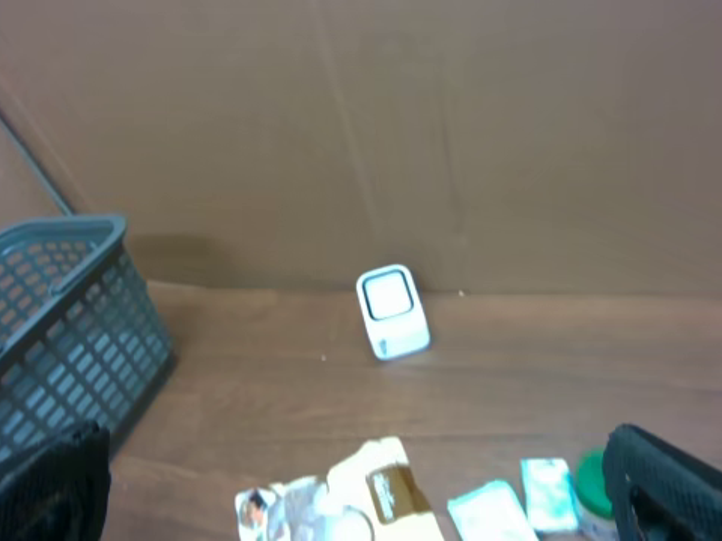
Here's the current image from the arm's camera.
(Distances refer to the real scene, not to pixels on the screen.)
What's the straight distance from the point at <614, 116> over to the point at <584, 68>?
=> 2.8 in
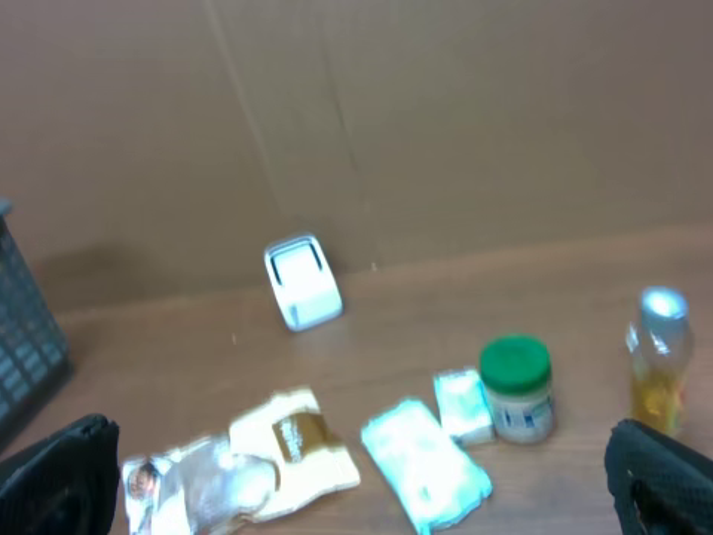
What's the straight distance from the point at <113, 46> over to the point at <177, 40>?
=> 4.1 in
